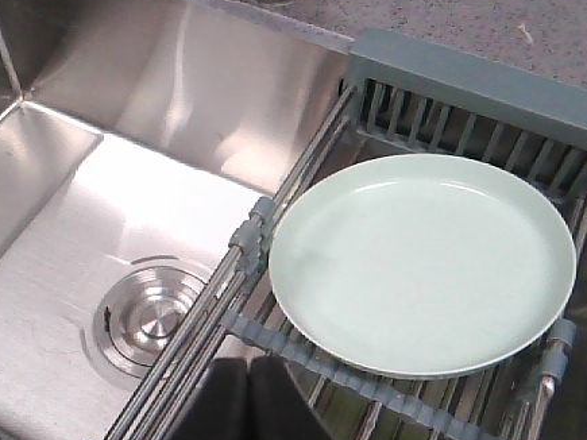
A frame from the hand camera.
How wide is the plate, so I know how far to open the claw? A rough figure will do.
Approximately 179 mm.

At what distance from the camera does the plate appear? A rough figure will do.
Estimated at 434 mm.

